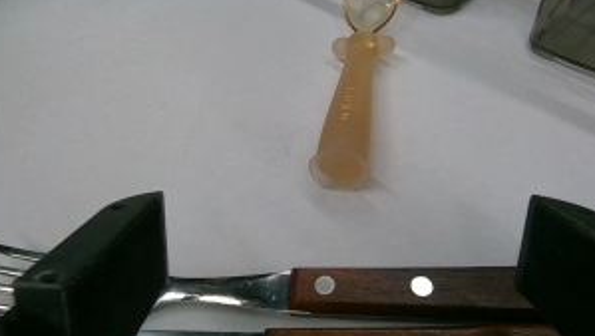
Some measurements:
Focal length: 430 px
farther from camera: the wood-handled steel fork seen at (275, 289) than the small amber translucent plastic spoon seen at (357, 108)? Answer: no
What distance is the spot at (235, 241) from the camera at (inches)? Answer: 5.7 inches
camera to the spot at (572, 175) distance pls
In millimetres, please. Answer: 145 millimetres
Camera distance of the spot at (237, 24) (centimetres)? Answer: 23.0 centimetres
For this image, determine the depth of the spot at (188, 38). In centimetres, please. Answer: 22.8 centimetres
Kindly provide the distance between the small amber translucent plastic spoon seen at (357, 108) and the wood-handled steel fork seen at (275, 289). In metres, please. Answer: 0.073 metres
